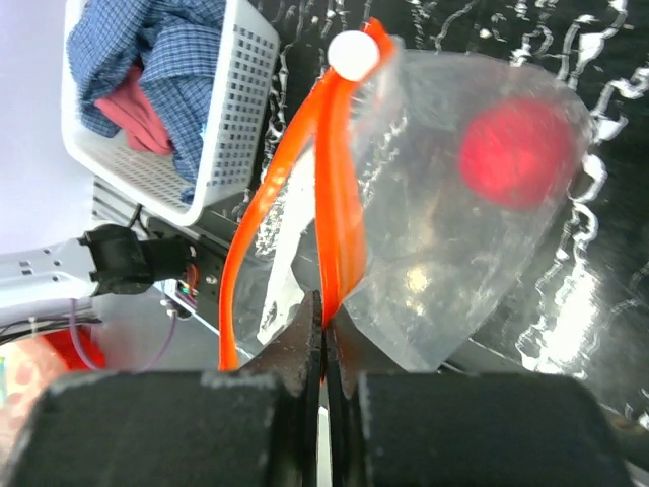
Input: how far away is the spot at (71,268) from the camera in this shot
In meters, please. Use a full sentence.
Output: Relative to the camera, the spot at (71,268) sits at a depth of 0.449 meters.
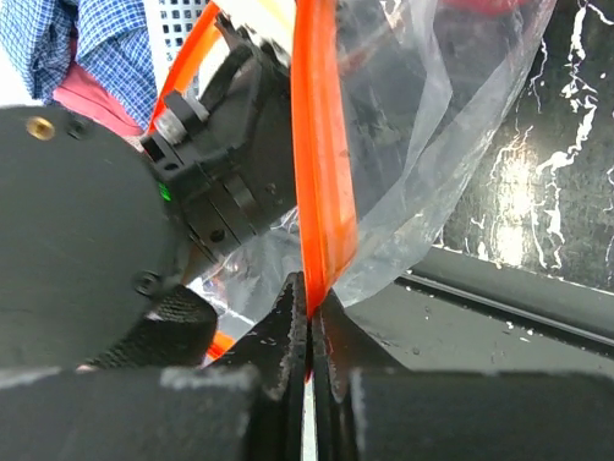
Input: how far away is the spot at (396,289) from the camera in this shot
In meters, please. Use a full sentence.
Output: Relative to the camera, the spot at (396,289) sits at a depth of 0.409 meters.
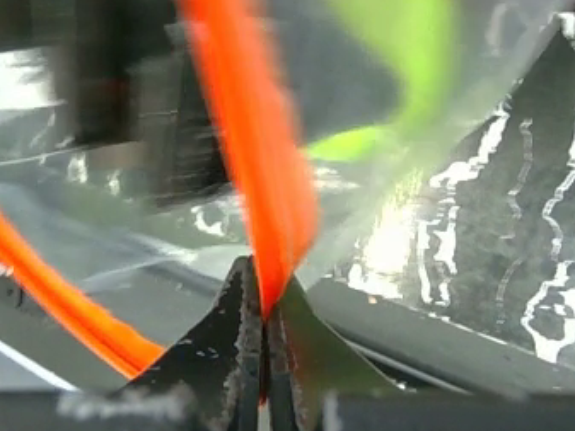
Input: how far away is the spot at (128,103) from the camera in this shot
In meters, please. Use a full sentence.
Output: Relative to the camera, the spot at (128,103) sits at a depth of 0.161 meters.
